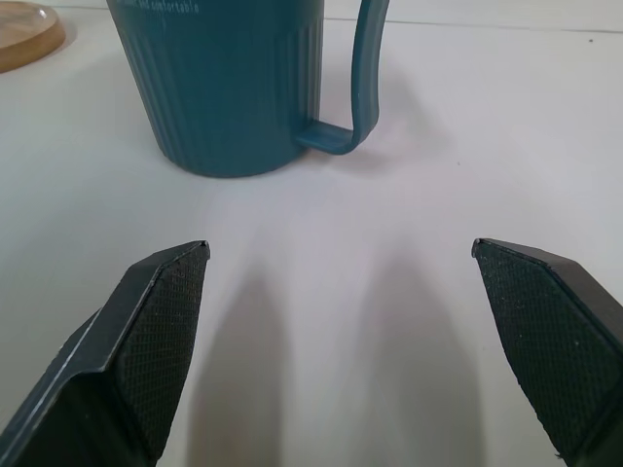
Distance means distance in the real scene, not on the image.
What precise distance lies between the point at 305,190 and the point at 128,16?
8.3 centimetres

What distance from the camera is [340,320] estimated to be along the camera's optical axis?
116mm

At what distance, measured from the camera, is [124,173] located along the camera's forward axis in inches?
6.37

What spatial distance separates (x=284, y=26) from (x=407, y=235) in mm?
81

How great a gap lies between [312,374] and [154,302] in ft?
0.18

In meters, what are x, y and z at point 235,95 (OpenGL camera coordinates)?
(-0.025, 0.047, -0.132)

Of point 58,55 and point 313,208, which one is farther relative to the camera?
point 58,55

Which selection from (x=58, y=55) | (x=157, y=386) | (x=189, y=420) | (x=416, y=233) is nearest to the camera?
(x=157, y=386)

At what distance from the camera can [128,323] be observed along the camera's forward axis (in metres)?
0.06

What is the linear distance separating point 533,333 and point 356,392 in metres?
0.05

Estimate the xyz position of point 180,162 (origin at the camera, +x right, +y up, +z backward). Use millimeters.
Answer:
(-52, 29, -160)

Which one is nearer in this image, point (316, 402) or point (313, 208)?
point (316, 402)

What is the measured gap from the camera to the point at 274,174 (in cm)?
16.1

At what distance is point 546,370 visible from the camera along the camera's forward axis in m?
0.07

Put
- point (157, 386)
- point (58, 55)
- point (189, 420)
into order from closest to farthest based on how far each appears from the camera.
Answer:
point (157, 386), point (189, 420), point (58, 55)

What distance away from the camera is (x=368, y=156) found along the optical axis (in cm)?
16.8

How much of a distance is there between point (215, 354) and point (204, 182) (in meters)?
0.08

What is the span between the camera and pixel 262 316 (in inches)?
4.59

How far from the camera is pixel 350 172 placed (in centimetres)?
16.1

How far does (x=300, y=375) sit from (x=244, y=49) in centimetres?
10.0

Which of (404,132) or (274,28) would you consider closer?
(274,28)

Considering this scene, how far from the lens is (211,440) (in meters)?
0.09

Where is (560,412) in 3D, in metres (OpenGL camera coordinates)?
(0.045, -0.032, -0.067)
